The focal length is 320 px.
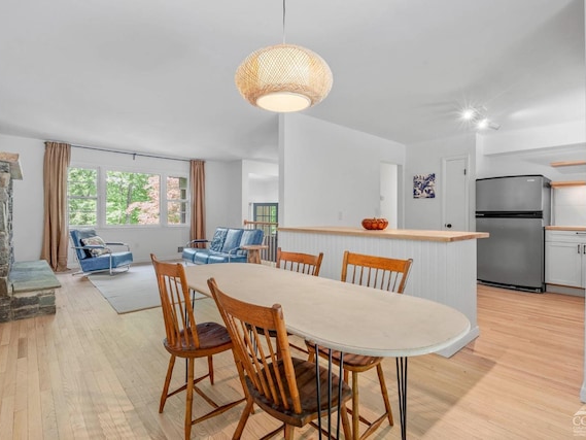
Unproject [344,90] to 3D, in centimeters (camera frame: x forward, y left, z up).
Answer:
(349, -55, 139)

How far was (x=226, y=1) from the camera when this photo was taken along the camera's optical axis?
2.01 meters

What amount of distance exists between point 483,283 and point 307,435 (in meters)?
4.56

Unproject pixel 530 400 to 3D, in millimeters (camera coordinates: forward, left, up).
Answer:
(1966, -1407, -1068)

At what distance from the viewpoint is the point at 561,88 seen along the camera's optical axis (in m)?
3.45

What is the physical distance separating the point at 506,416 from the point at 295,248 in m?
2.43

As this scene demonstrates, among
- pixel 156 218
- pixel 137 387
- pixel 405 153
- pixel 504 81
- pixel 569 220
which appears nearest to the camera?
pixel 137 387

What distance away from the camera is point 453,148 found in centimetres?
550

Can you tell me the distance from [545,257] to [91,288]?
648cm

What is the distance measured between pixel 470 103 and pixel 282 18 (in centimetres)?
272

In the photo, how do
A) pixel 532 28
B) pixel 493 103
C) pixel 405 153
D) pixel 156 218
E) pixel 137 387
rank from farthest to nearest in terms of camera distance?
pixel 156 218
pixel 405 153
pixel 493 103
pixel 532 28
pixel 137 387

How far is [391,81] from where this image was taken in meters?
3.29

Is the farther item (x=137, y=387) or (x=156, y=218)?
(x=156, y=218)

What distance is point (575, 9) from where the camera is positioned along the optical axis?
2163mm

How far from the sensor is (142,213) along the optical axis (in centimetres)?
712

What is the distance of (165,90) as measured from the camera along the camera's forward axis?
348cm

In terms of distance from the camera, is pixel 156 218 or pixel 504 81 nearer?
pixel 504 81

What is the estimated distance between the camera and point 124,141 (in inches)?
229

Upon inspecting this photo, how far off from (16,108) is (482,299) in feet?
21.4

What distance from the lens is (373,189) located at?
5.51m

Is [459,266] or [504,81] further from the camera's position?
[504,81]

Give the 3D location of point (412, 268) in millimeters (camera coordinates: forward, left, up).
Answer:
(2729, -992, -404)

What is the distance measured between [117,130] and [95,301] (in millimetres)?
2738
